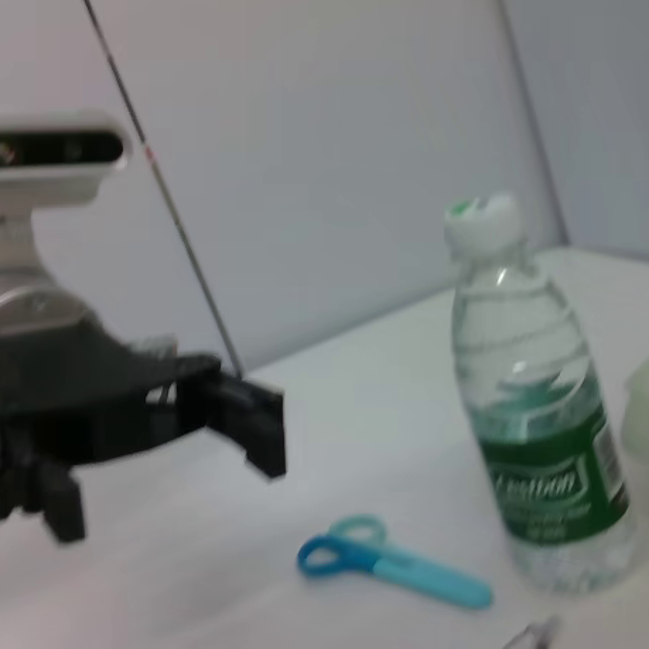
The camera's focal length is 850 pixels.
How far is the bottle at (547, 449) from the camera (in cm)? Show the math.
True size ≈ 17.7 cm
Edges: (474, 201), (589, 590)
Size in the image = sqrt((589 - 474)^2 + (590 - 201)^2) = 406 px
Distance = focal length * true size / size in the image = 850 * 17.7 / 406 = 37.1 cm
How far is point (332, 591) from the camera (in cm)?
43.7
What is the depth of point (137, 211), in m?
0.765
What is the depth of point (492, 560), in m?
0.420
